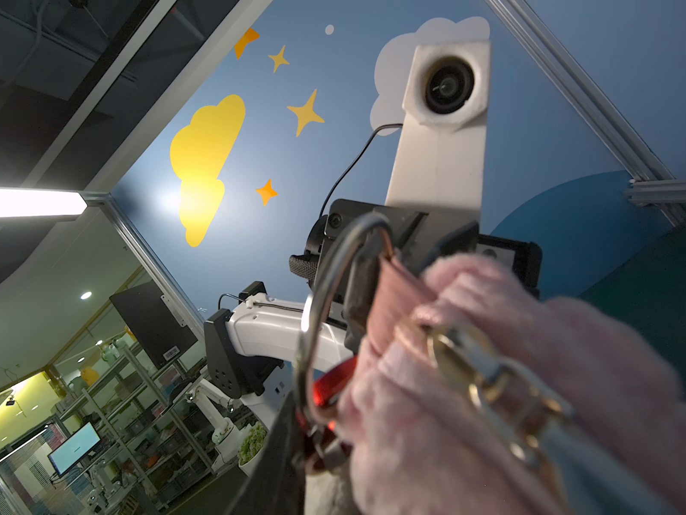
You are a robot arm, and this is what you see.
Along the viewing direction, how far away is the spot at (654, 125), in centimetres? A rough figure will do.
Approximately 60 cm.

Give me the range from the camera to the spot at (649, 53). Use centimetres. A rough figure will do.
About 58 cm from the camera.

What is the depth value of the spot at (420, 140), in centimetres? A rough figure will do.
15 cm, roughly.

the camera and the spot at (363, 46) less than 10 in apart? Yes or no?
No.

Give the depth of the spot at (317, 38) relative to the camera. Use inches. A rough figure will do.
Maybe 27 in.

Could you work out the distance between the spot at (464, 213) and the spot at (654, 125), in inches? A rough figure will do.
29 in or so.

